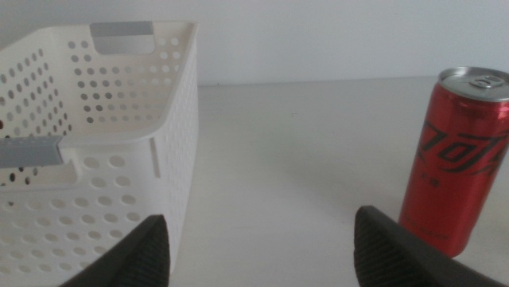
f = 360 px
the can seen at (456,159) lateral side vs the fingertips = Right.
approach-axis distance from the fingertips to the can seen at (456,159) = 11.1 centimetres.
